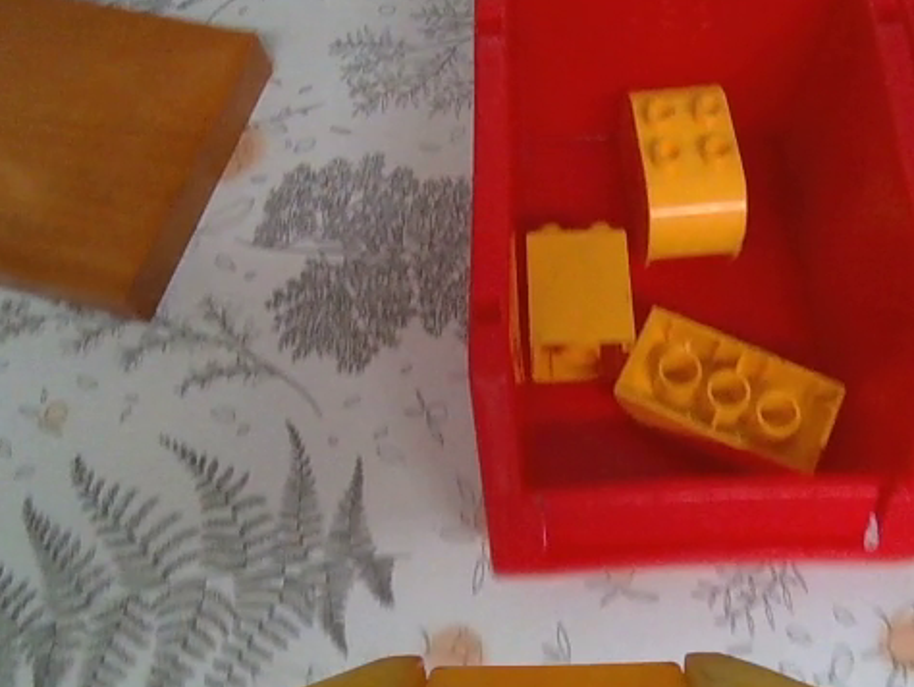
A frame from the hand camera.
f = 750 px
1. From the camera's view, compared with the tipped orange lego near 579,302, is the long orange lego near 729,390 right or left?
Right.
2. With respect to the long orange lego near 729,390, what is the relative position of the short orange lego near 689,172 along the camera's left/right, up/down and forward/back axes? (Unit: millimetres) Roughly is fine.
12 millimetres to the left, 69 millimetres up, 3 millimetres forward.
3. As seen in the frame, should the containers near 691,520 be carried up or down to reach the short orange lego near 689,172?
Up.
